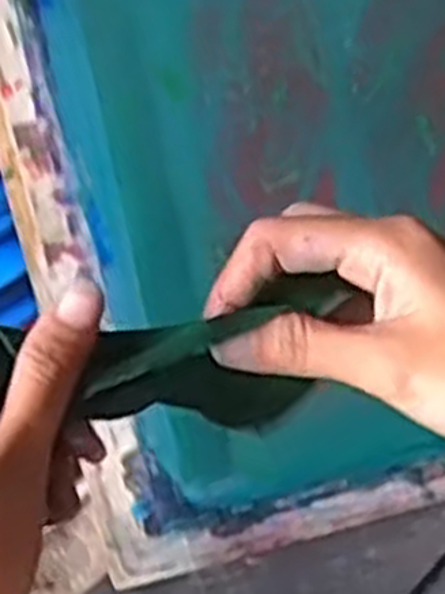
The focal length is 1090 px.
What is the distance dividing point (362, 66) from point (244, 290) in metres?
0.273

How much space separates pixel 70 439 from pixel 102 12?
284 mm

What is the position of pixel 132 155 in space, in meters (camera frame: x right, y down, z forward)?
(-0.046, -0.072, 0.556)

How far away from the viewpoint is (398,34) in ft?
1.817

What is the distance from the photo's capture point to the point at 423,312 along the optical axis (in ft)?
0.982

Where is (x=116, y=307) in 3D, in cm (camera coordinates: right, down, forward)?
(-5.7, 0.5, 59.1)

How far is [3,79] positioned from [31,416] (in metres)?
0.284

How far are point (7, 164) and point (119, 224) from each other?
0.065 metres

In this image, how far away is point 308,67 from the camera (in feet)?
1.803

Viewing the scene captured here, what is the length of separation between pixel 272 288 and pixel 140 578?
40.1 cm

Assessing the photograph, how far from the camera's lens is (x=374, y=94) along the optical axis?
565mm

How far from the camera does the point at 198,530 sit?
0.674 m

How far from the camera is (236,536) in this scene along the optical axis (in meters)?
0.683

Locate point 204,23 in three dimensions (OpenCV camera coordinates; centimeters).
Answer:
(-0.9, -13.5, 53.2)

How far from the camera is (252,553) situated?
690 mm

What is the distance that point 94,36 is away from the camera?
526mm

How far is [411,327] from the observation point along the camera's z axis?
0.299 metres

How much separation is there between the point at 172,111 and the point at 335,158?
0.300 feet
